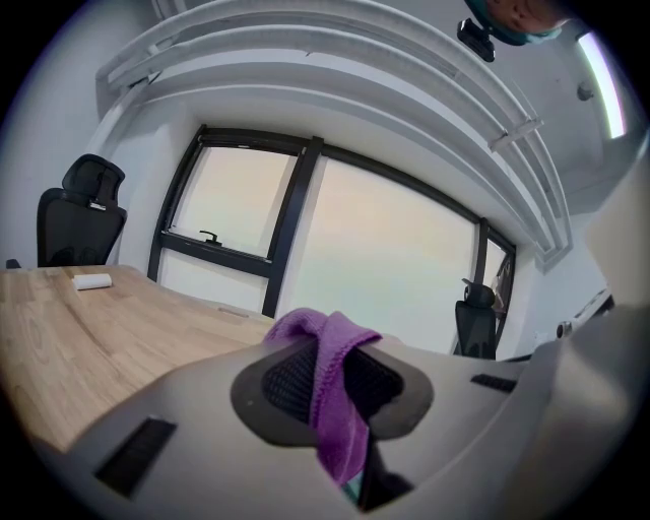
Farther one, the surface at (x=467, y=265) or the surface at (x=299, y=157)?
Measured from the camera, the farther of the surface at (x=467, y=265) and the surface at (x=299, y=157) is the surface at (x=467, y=265).
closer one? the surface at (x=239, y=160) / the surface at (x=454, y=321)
Of the surface at (x=239, y=160) and the surface at (x=454, y=321), the shallower in depth is the surface at (x=239, y=160).
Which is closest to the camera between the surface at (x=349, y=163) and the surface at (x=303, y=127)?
Depth-wise, of the surface at (x=349, y=163) and the surface at (x=303, y=127), the nearer is the surface at (x=303, y=127).
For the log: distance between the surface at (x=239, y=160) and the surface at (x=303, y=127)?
Measured in 3D, the distance from the surface at (x=239, y=160) to the surface at (x=303, y=127) is 473 mm.
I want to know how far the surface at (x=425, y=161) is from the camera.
The camera is separated from the surface at (x=425, y=161) by 821 mm.
